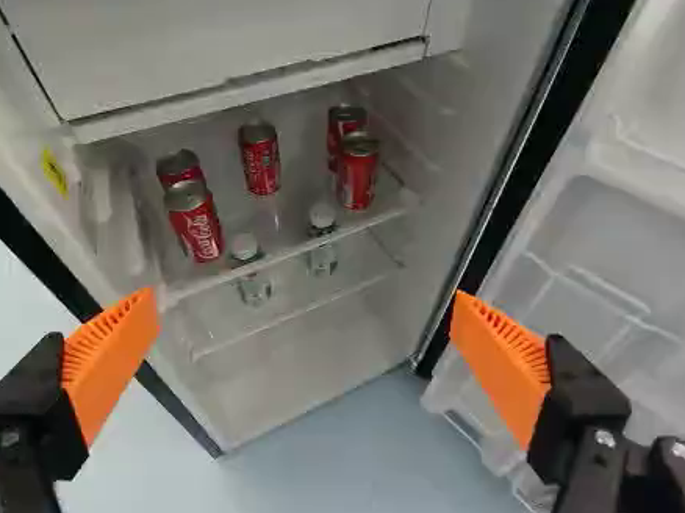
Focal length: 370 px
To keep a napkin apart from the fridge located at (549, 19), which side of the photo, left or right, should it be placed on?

left

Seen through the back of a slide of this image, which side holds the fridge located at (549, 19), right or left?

left

